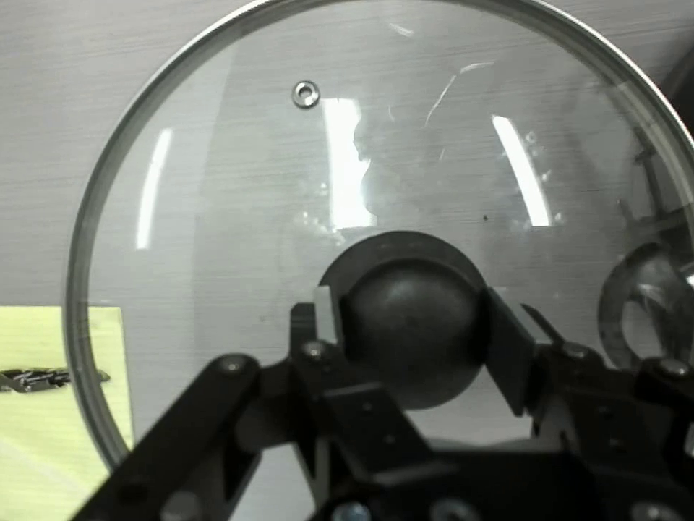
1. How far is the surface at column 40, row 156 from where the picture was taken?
Roughly 454 mm.
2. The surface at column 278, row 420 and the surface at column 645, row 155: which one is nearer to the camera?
The surface at column 278, row 420.
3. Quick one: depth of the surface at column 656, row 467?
Roughly 88 mm.
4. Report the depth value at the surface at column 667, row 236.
Roughly 221 mm.
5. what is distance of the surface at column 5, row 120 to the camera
Roughly 451 mm.
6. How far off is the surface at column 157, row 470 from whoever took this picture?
Roughly 86 mm.
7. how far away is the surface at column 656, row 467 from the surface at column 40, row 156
Roughly 502 mm.
